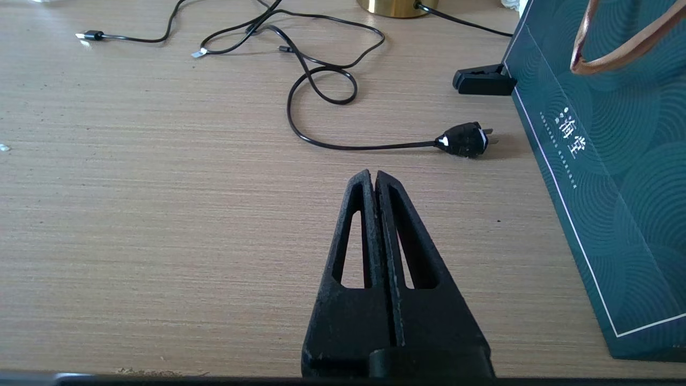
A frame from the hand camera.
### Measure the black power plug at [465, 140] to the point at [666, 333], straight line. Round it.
21 cm

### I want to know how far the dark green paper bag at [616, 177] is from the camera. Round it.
24 cm

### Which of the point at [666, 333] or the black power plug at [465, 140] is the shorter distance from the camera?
The point at [666, 333]

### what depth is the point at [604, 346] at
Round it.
25 cm

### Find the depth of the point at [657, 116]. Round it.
21 cm

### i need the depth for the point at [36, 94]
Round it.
38 cm

